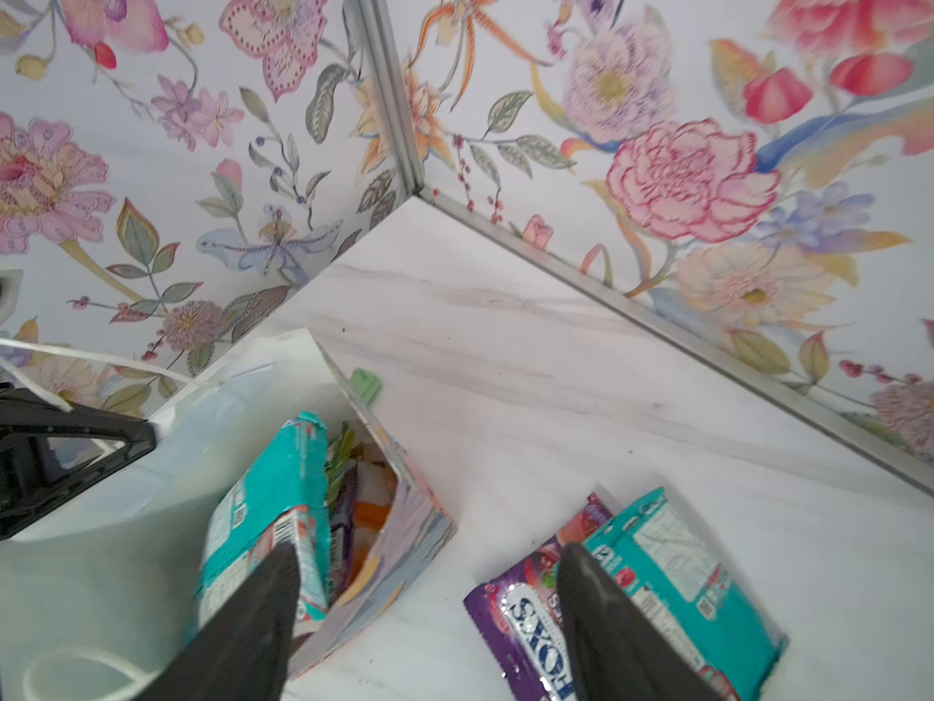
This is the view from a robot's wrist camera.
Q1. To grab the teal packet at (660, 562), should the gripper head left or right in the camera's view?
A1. Right.

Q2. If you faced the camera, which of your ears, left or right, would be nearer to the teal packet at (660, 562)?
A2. Left.

